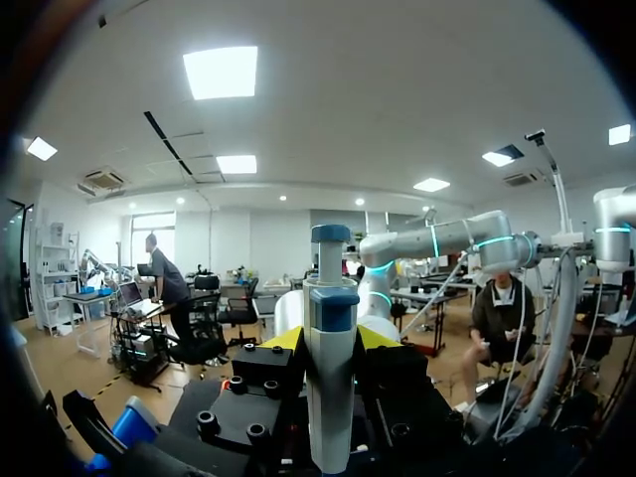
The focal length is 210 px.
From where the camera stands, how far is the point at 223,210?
478.6 cm

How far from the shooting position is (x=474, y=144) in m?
2.174

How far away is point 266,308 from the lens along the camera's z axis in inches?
72.51

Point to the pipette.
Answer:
[328, 378]

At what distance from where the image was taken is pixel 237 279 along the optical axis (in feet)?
12.507

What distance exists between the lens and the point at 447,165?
2.978 m

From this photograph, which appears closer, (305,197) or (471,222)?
(471,222)

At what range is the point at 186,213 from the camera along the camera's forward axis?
4465 millimetres

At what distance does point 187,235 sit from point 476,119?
19.875 feet

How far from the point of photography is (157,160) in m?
2.083

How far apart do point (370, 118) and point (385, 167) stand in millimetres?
1410

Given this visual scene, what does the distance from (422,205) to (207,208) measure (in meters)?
5.592

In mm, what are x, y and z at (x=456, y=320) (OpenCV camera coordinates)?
(2302, 1286, 3135)

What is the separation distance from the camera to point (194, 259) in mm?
4429

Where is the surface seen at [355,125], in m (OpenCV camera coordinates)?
(0.309, -1.420, 2.122)

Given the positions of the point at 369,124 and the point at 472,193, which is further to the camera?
the point at 472,193

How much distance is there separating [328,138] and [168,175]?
8.889 feet

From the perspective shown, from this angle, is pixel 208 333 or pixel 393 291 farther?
pixel 393 291
